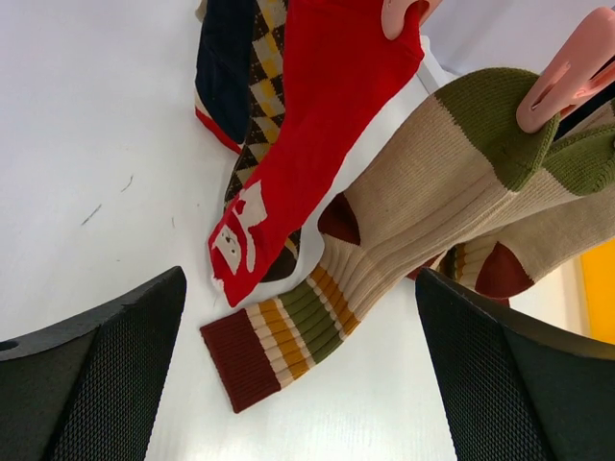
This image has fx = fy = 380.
- Set the gripper width for the striped maroon cuff seen at (248, 378): how wide is it?
(A) 5.6 cm
(B) 2.5 cm
(C) 8.6 cm
(D) 3.7 cm
- D
- What's your best estimate of how long the striped maroon cuff seen at (248, 378) is?
(A) 4.8 cm
(B) 6.9 cm
- B
- Depth-wise, the orange clip seen at (569, 82) or the striped maroon cuff seen at (248, 378): which comes first?
(A) the striped maroon cuff
(B) the orange clip
- B
